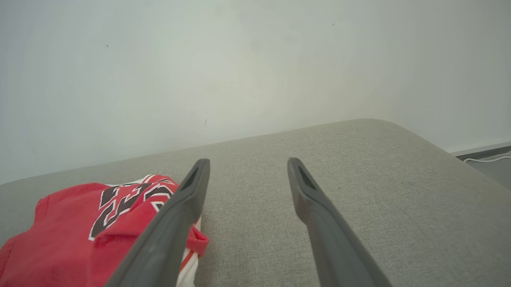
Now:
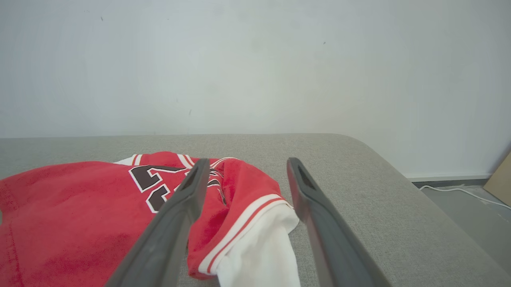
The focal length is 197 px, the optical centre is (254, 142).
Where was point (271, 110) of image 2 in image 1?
[287, 106]
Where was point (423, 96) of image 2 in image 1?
[451, 61]
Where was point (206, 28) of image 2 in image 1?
[208, 34]
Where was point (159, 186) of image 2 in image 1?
hidden
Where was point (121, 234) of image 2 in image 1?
hidden
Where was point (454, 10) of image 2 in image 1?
out of view
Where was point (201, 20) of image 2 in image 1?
[201, 27]
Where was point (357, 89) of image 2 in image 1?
[376, 67]
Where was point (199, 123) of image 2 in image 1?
[216, 131]
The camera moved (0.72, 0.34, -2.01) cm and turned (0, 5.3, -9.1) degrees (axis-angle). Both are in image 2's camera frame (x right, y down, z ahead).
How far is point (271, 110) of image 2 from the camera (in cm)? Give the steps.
In image 1: (287, 106)
Lens distortion: small
Corrected for the turn = (287, 106) rotated by (0, -5.3, 9.1) degrees = (274, 111)
Shift in x = 274 - 271 = 3 px, too small to triangulate
Depth ≈ 58.9 cm
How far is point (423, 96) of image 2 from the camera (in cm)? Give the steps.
In image 1: (451, 61)
Lens distortion: too large to triangulate
Depth ≈ 59.4 cm
